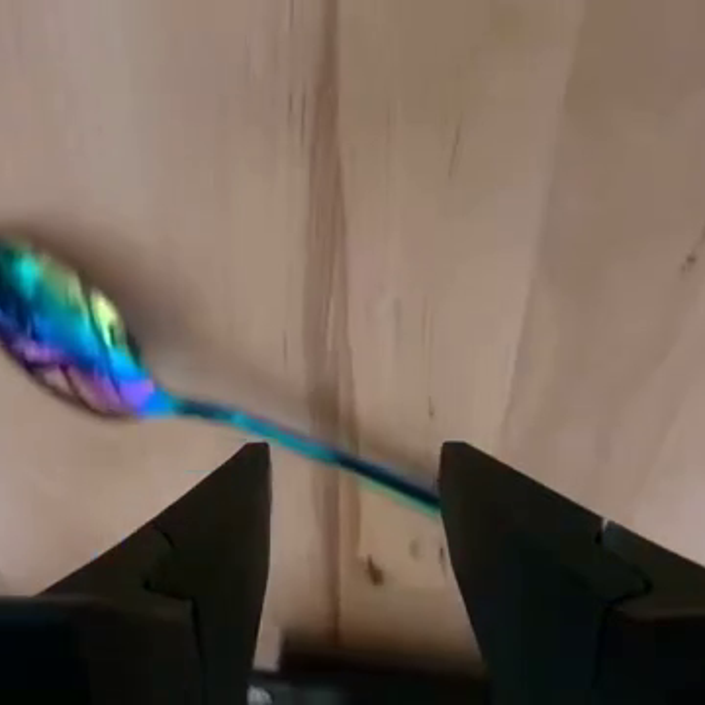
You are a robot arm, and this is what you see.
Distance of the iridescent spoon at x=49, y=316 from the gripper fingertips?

about 94 mm

